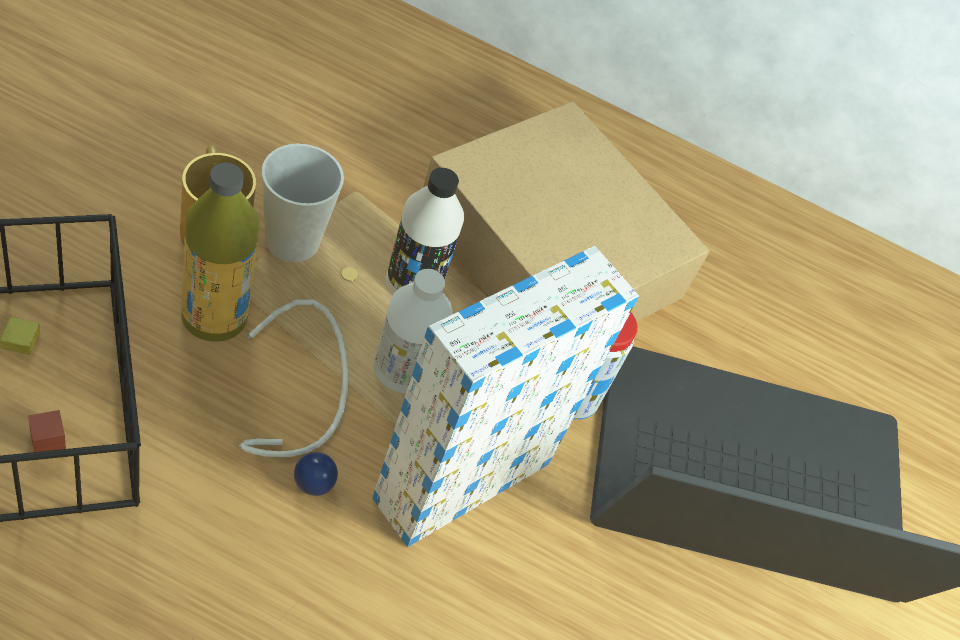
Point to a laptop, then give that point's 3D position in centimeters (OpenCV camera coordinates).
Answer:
(767,460), at (31.2, 15.2, 137.7)

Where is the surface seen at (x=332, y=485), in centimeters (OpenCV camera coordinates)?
(-14.3, 16.1, 123.0)

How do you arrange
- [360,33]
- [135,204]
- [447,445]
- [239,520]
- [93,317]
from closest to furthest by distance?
1. [447,445]
2. [239,520]
3. [93,317]
4. [135,204]
5. [360,33]

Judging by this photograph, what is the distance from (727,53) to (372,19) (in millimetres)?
464

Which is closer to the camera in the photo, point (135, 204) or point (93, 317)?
point (93, 317)

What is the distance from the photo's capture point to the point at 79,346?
50.67 inches

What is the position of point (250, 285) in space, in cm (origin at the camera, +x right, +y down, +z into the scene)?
(-23.3, -3.5, 128.8)

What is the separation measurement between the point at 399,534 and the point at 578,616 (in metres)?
0.192

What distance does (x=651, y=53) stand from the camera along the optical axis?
5.212 feet

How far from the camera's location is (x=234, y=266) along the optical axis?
122.9 centimetres

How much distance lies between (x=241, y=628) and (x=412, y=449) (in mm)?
228

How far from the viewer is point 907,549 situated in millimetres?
1140

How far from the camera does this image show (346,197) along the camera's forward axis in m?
1.478

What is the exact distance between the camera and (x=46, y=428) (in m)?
1.195

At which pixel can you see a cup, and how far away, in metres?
(300, 183), 1.396 metres

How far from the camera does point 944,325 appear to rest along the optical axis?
1571mm

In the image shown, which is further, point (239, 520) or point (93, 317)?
point (93, 317)

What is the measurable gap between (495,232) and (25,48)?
614mm

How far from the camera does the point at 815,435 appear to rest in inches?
55.59
